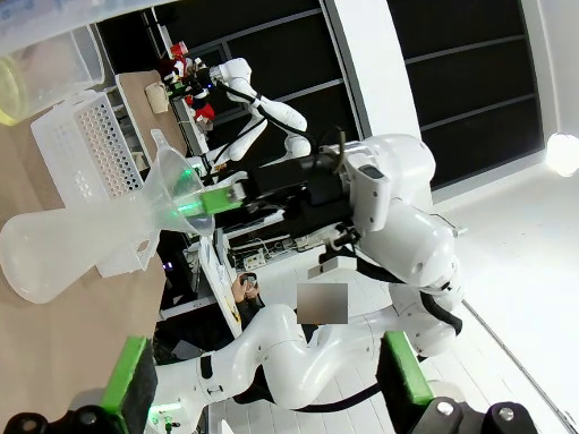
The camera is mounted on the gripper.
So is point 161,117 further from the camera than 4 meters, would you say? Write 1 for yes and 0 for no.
0
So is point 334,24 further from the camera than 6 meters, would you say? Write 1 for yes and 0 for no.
0
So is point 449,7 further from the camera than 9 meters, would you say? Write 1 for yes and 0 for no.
0
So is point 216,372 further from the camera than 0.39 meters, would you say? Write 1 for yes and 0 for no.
1
